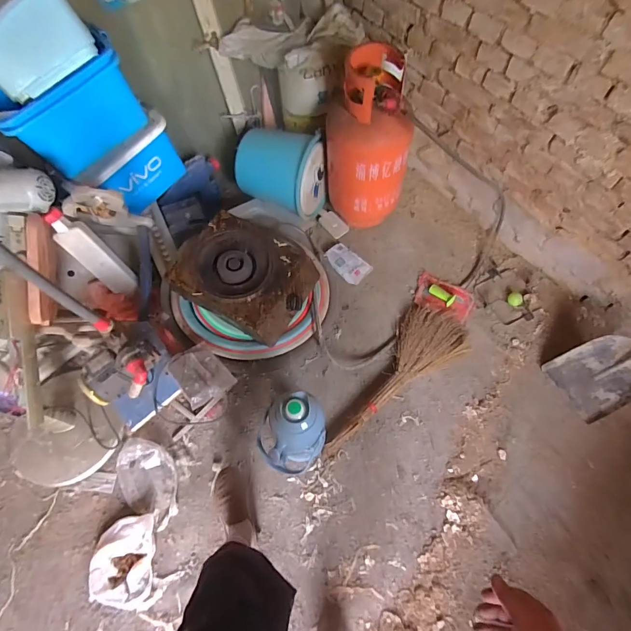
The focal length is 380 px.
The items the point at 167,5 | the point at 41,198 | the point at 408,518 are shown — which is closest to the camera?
the point at 41,198

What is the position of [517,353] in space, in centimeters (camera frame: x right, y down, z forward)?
(72.9, 13.7, 136.6)

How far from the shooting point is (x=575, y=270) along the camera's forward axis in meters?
1.38

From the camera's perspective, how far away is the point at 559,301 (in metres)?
1.45

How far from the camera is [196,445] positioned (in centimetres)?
123.9

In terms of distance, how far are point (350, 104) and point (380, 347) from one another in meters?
0.81

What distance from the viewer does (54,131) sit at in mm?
1056

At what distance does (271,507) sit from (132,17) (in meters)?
1.63

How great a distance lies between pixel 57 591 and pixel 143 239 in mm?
1044

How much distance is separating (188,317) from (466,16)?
4.220 ft

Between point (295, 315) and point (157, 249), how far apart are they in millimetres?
663

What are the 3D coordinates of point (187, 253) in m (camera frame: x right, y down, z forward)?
(-0.370, -0.178, 1.097)

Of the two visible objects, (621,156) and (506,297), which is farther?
(506,297)

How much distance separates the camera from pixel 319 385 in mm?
1325

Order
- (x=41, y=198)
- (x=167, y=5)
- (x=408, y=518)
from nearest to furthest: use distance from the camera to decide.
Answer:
(x=41, y=198) < (x=408, y=518) < (x=167, y=5)

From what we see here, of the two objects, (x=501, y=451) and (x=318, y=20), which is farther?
(x=318, y=20)

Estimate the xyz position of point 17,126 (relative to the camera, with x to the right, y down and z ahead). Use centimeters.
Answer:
(-77.3, -49.1, 98.1)

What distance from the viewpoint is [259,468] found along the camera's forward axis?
1213 mm

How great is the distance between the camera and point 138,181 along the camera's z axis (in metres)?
1.26

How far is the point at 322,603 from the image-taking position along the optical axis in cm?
104.0

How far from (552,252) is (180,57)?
5.075ft

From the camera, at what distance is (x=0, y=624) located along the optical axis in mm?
1018
